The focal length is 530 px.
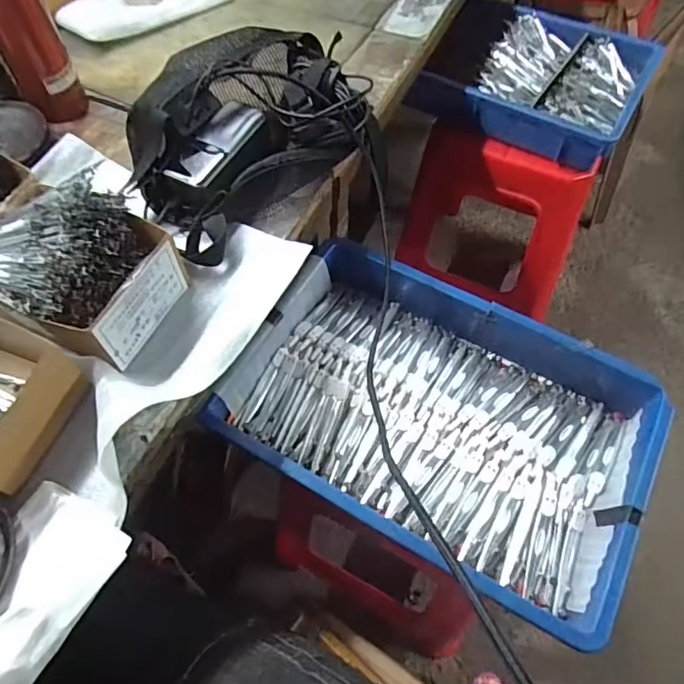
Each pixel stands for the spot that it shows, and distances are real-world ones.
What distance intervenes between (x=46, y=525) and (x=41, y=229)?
24.1cm

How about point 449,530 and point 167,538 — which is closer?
point 449,530

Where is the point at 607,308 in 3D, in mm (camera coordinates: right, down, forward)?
(622, -78, 1242)

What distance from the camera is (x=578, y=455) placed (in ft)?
1.904

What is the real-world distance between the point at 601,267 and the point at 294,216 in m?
0.976

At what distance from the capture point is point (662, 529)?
0.979 m

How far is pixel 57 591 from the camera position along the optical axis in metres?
0.385

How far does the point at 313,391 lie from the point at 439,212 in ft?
2.872

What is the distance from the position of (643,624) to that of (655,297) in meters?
0.708

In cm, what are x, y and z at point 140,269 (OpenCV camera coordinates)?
(-17.3, -6.3, 45.5)

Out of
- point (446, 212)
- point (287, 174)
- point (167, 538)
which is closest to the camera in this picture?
point (287, 174)

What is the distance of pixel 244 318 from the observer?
0.501 meters

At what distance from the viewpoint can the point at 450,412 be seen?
0.606 m

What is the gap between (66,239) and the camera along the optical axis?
1.482 feet

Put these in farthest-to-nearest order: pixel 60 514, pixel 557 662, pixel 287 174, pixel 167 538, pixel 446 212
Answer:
pixel 446 212 → pixel 167 538 → pixel 557 662 → pixel 287 174 → pixel 60 514

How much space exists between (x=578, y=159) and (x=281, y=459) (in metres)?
0.658

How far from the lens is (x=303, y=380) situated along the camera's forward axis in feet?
2.028

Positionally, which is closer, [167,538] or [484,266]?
[167,538]

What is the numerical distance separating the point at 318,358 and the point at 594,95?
633 millimetres

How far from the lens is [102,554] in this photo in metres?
0.396

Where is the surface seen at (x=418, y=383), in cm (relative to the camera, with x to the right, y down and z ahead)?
(8.9, 4.8, 61.6)

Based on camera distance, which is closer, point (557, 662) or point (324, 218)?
point (324, 218)

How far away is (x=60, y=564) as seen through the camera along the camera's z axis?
1.285ft
